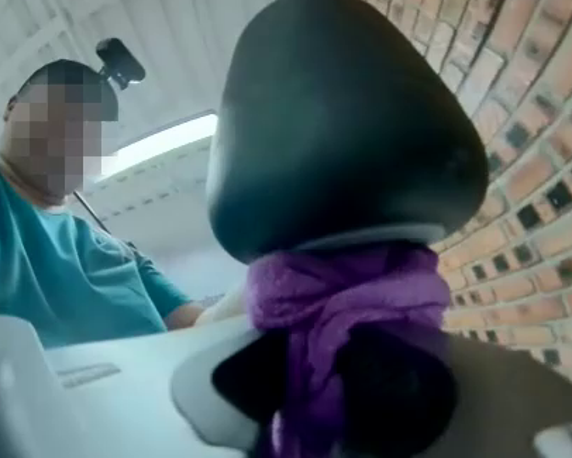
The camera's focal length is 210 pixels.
<question>Distance of the bunched cloth at (337, 305) relative to pixel (441, 59)? I need it in metres.</question>
<answer>0.519 m.</answer>
<question>Give me the range from the camera to pixel (441, 59). I need it in metres.</question>
<answer>0.284 m.</answer>
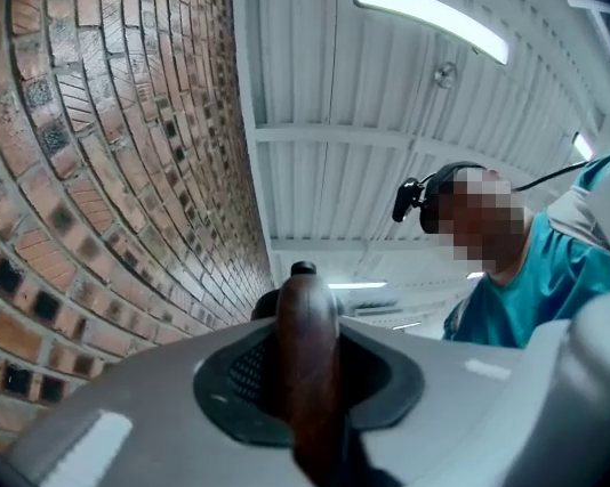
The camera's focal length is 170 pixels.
<question>Distance of pixel (221, 301) relative to pixel (444, 286)? I need it in metres.</question>
<answer>5.115 m.</answer>
<question>Give me the range from the camera to pixel (221, 301). I need it in metres.</question>
<answer>0.741 m.</answer>
